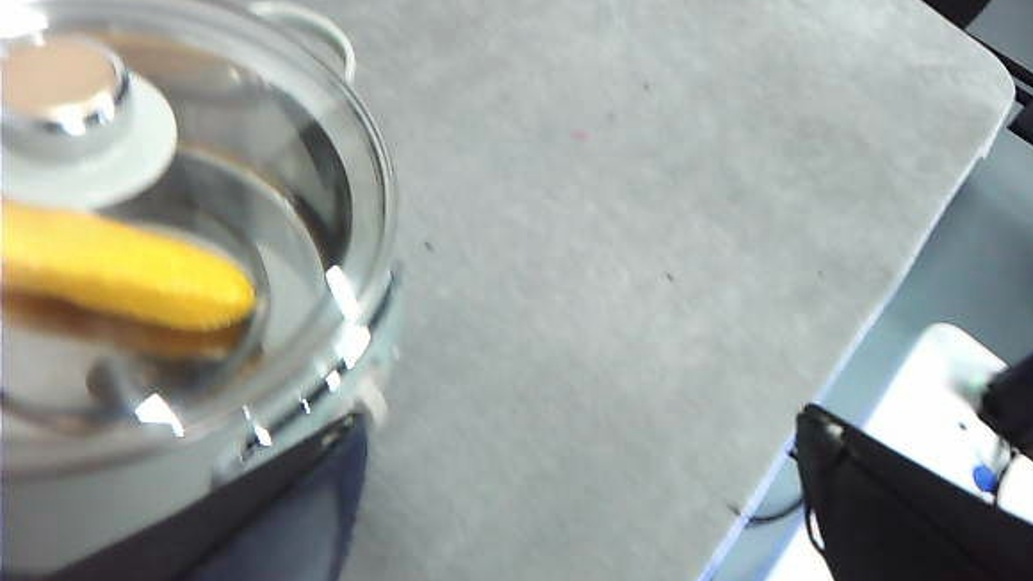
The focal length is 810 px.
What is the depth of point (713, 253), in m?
0.580
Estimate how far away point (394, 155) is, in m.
0.545
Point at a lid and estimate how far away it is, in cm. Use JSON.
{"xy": [227, 154], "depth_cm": 42.9}
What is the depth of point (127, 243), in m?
0.321
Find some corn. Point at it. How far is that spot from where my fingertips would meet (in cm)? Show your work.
Where the fingertips would meet: at (582, 435), depth ~ 13.3 cm
Corn: at (97, 262), depth ~ 31.3 cm
Forward = object depth - fingertip depth = 31.3 - 13.3 = 18.0 cm
Right of the fingertips ~ -18.7 cm
Down from the fingertips ~ -3.0 cm
Distance = sqrt(forward**2 + right**2 + down**2) = sqrt(18.0**2 + (-18.7)**2 + (-3.0)**2) = 26.1 cm
